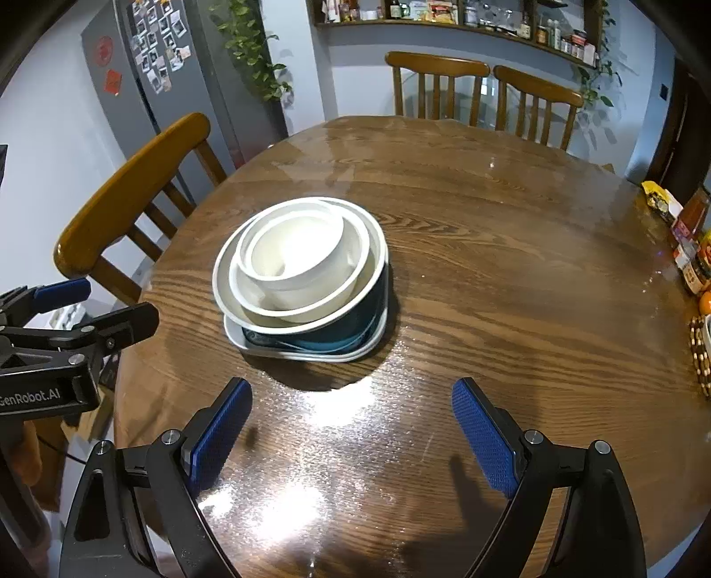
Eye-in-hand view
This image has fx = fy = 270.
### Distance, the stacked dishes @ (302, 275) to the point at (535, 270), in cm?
about 25.1cm

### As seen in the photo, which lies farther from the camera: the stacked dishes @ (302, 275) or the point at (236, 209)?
the point at (236, 209)

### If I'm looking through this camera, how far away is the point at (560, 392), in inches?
about 7.1in

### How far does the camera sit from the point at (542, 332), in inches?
about 8.4in

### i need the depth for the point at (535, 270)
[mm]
about 254mm

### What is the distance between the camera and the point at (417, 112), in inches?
about 38.7in

